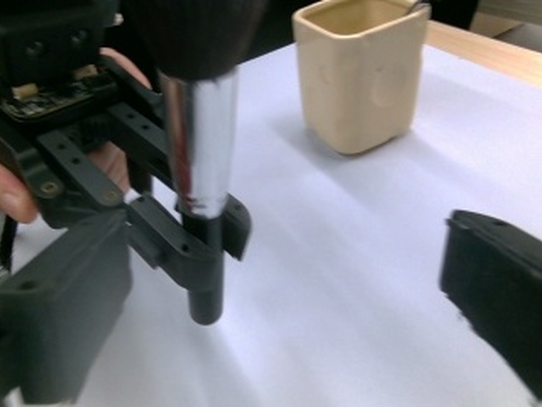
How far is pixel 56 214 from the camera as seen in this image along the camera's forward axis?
0.13 m

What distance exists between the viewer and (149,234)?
5.32 inches

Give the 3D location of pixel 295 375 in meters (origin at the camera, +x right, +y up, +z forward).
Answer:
(0.013, -0.096, 0.205)

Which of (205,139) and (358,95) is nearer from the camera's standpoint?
(205,139)

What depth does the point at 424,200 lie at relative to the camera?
282mm

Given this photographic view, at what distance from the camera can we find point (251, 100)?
16.88 inches

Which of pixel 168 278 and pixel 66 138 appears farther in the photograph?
pixel 168 278

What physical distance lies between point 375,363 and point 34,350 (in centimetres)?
18.5

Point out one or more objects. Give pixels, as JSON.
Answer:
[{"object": "brush", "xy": [200, 144]}]

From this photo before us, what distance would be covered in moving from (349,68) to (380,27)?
0.03 metres

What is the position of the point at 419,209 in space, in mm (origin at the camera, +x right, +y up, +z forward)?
(109, -4, 276)

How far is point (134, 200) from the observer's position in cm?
13.7

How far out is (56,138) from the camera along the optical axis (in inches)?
5.96

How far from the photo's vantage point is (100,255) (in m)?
0.07

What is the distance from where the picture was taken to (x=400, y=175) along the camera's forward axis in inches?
12.00

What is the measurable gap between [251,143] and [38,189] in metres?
0.26

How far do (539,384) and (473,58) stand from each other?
0.48 m

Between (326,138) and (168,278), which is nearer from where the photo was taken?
(168,278)
